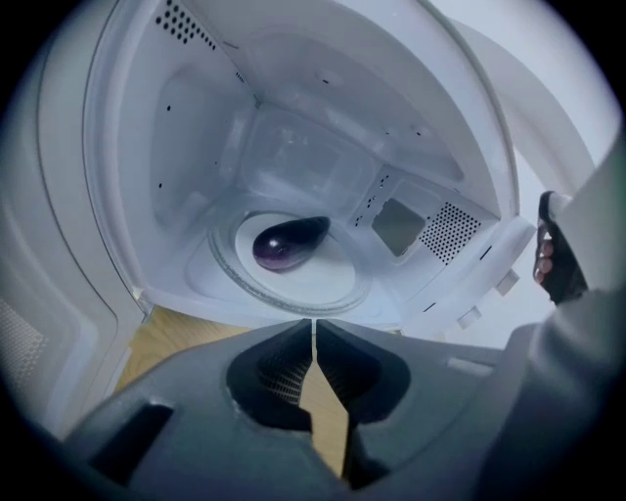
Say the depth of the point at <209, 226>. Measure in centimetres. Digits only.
15.6
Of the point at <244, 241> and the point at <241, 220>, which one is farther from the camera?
point at <241, 220>
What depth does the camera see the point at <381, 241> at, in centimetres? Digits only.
25.4
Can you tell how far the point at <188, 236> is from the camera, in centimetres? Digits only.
12.8
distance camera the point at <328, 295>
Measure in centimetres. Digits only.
16.6
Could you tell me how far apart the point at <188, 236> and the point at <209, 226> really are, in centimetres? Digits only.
3.2
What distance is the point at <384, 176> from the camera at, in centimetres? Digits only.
27.7
